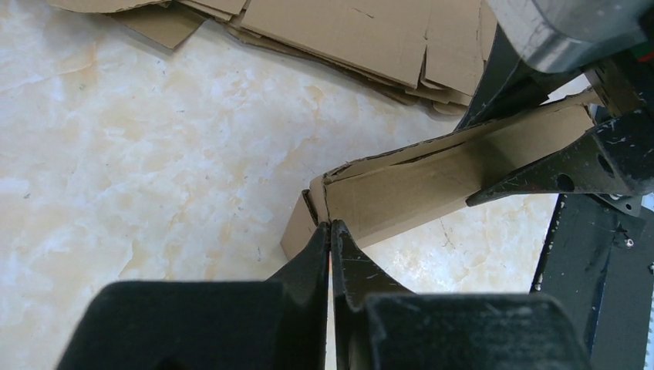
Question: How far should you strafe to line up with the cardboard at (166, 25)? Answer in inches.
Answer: 6.1 inches to the left

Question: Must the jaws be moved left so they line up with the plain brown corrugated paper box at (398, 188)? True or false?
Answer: false

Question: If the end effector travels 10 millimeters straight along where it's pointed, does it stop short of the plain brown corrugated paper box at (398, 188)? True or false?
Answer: true

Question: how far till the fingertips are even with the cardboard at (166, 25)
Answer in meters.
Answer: 0.232 meters

